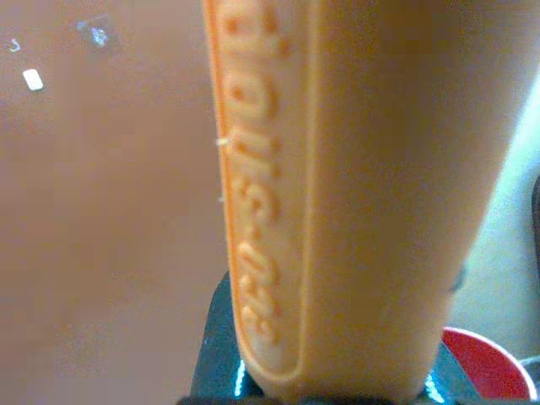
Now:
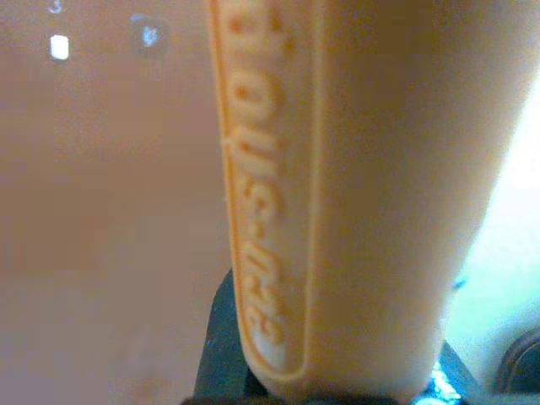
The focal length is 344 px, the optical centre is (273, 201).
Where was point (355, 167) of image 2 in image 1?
moved
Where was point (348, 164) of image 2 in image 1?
moved
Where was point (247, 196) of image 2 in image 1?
moved
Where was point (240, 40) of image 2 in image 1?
moved
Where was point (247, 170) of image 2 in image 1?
moved
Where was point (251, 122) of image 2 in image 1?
moved
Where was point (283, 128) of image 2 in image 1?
moved
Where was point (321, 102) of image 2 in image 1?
moved
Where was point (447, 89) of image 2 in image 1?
moved
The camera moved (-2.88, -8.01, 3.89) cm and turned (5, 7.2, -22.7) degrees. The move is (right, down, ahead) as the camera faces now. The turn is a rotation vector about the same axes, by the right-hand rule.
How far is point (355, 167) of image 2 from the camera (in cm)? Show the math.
Same point in image 1: it moved, so can't triangulate
Depth ≈ 4.6 cm
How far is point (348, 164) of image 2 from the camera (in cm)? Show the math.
Same point in image 1: it moved, so can't triangulate
Depth ≈ 4.6 cm
